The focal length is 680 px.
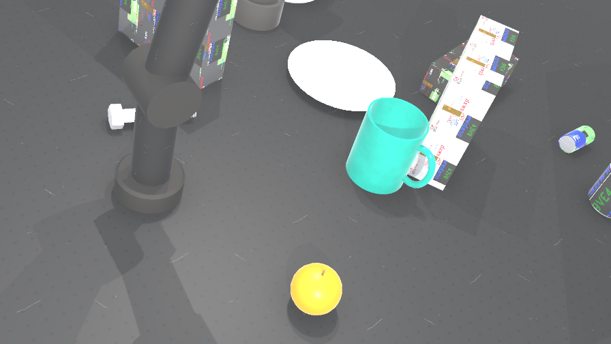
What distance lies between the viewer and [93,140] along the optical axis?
3.057ft

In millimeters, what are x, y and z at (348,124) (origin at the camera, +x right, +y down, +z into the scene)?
(68, -76, 1090)

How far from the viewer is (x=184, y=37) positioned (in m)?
0.710

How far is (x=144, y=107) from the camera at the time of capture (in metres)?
0.740

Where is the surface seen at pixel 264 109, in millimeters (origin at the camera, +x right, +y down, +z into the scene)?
(-65, -98, 1066)

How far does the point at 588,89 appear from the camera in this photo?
1.350 metres

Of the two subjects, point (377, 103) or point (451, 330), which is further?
point (377, 103)

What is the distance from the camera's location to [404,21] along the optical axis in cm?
136.2

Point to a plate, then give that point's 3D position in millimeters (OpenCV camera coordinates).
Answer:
(340, 74), at (61, -168, 1174)

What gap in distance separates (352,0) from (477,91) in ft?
1.757

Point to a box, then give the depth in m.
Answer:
(466,99), 0.924 m

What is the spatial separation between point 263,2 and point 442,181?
0.499 m

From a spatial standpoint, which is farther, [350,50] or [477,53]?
[350,50]

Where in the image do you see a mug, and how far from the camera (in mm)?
[386, 153], 939 mm

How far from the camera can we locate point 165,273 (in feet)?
2.659

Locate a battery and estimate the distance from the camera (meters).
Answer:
(576, 139), 1.160 meters

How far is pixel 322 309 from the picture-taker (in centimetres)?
78.9

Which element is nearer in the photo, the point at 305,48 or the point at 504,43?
the point at 504,43

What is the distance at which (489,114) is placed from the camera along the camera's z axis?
1206 mm

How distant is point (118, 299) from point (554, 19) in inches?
46.71

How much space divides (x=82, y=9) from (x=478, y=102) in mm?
665
